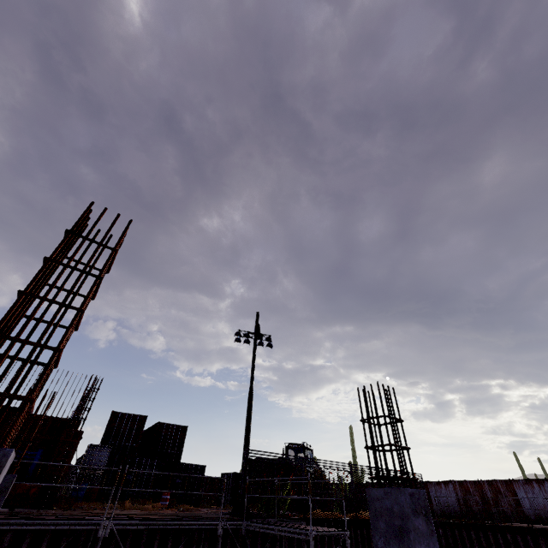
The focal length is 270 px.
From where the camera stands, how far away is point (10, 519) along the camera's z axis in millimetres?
7449

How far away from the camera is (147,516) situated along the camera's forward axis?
977 centimetres

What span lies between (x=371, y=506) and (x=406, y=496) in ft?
1.87

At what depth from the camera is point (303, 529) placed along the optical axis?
333 inches

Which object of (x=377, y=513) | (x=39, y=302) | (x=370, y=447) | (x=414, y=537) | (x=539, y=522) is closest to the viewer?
(x=39, y=302)

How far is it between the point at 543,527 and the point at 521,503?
73.0 inches

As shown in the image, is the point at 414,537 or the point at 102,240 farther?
the point at 414,537

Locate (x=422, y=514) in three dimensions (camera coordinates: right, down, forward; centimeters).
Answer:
(206, 333, 380)

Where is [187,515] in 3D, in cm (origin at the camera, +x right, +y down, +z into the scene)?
(-356, 996, 1132)

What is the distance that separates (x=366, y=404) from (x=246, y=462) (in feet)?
41.1

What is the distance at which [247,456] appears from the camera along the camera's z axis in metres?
14.7

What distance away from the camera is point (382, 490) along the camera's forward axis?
3.98 metres

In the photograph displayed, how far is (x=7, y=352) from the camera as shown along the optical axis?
2.17 metres

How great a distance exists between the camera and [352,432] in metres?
39.0

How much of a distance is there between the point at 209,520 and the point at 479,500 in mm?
20339

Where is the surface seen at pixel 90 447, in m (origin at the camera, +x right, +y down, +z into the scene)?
(-10.72, 10.12, 15.99)

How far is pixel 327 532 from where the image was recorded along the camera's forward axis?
822cm

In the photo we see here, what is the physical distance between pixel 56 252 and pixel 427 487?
2974 cm

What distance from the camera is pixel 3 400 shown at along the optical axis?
2027 mm

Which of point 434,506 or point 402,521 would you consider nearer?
point 402,521

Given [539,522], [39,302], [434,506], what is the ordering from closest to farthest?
1. [39,302]
2. [539,522]
3. [434,506]

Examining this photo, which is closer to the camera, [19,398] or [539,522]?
[19,398]

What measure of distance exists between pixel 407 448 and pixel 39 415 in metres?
16.8
